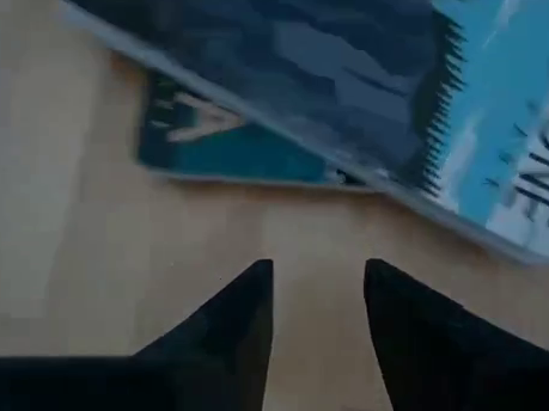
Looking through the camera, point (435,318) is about 7.0 cm away.
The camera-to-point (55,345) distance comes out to 16.1 cm.
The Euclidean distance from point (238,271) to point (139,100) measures 9.2 cm.
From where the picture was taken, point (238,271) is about 15.9 cm away.
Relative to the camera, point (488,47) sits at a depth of 13.5 cm.
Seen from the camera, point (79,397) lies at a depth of 3.6 cm.
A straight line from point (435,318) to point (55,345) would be 15.6 cm long.
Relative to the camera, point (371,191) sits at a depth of 14.7 cm.
